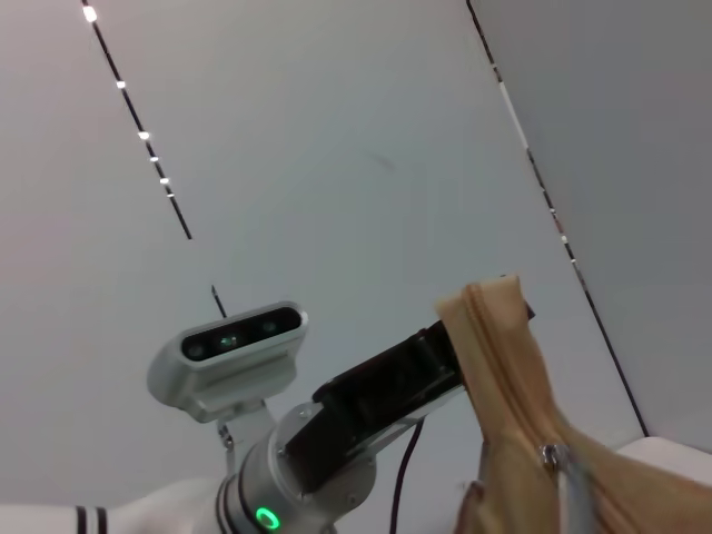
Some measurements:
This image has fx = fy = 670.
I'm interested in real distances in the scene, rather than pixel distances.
How far are the spot at x=129, y=102 and the spot at x=606, y=226 from each other?
About 55 cm.
Estimate depth: the spot at x=555, y=210.
About 84 cm.
Tell me the distance between the camera and the spot at x=231, y=362.
About 36 cm.
Estimate how far from the lens the spot at x=391, y=228 is.
About 80 cm.
